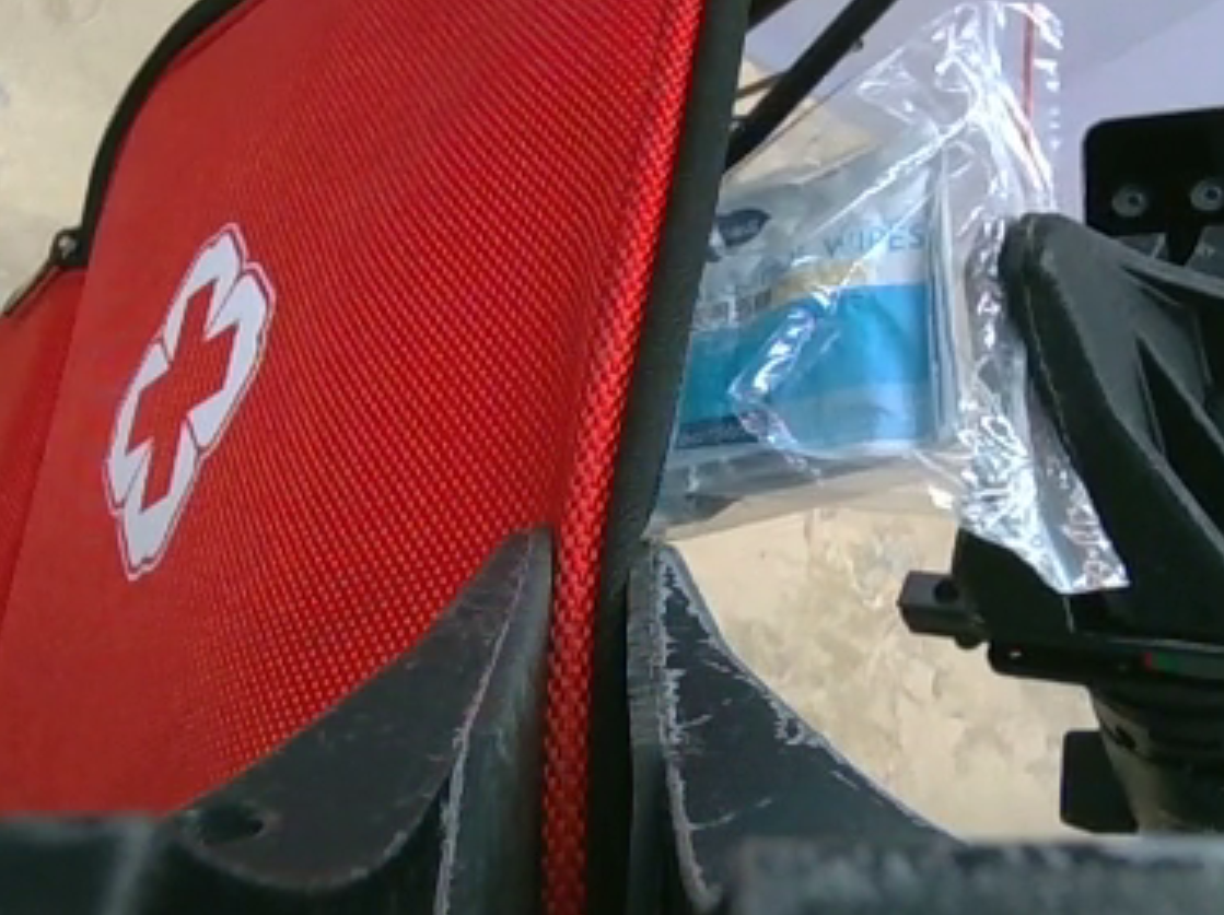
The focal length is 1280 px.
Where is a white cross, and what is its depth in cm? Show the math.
Pixel: (185, 398)
Edge pixels: (114, 530), (253, 259)
Span in the image = sqrt((253 - 114)^2 + (530 - 259)^2) = 305 px
Physical span: about 5.5 cm
Depth = focal length * physical span / span in the image = 1280 * 5.5 / 305 = 23.1 cm
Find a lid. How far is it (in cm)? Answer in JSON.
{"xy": [346, 372], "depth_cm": 18.1}
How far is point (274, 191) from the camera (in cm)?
22.4
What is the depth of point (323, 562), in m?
0.166
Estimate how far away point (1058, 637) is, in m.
0.220
